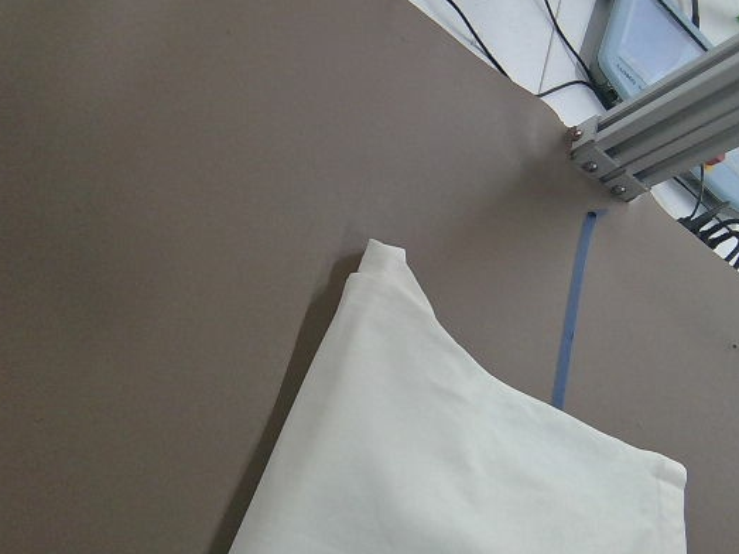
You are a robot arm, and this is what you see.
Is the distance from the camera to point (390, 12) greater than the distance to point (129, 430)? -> Yep.
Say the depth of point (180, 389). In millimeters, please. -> 290
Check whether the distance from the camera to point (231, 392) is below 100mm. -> Nope.
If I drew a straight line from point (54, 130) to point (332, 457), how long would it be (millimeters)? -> 196
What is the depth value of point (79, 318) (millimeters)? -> 277
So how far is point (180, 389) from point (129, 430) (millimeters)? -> 27
